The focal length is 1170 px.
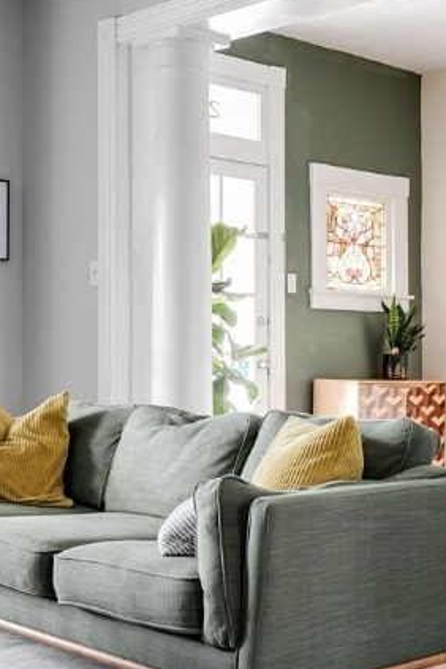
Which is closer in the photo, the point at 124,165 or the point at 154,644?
the point at 154,644

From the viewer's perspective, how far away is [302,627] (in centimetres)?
280

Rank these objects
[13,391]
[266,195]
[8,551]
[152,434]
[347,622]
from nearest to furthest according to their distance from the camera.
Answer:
1. [347,622]
2. [8,551]
3. [152,434]
4. [13,391]
5. [266,195]

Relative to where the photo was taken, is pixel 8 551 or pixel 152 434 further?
pixel 152 434

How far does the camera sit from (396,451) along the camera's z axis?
3.32 meters

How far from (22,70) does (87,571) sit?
3.69 metres

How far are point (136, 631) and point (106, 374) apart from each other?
107 inches

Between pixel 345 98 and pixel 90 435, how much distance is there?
4.12 metres

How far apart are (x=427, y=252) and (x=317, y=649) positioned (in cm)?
577

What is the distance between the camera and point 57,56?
5963mm

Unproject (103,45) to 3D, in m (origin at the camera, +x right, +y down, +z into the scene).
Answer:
(-0.58, -1.41, 5.66)

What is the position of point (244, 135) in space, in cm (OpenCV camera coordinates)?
(13, -123, 720)

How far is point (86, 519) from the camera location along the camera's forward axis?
3854 mm

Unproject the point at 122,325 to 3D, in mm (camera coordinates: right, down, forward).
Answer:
(-485, -46, 5655)

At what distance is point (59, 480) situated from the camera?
14.4 feet

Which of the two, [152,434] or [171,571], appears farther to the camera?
[152,434]

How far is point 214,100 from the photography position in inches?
278

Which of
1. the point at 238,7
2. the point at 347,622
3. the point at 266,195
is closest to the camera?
the point at 347,622

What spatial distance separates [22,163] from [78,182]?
0.50 meters

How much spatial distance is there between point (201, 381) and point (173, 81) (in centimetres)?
140

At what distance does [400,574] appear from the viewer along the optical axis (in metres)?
3.01

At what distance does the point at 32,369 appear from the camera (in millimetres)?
6117

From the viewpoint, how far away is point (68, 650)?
3314 mm
